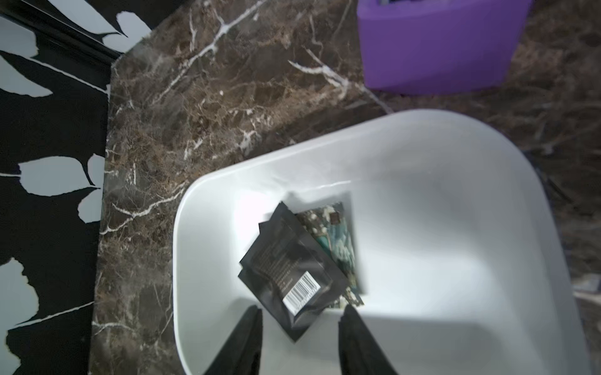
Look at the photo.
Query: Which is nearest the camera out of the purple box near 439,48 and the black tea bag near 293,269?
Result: the purple box
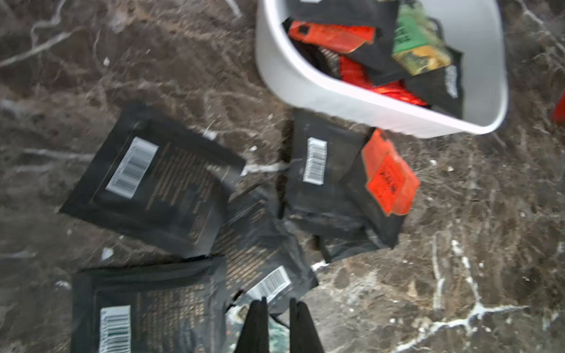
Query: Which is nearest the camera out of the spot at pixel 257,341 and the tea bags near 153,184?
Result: the spot at pixel 257,341
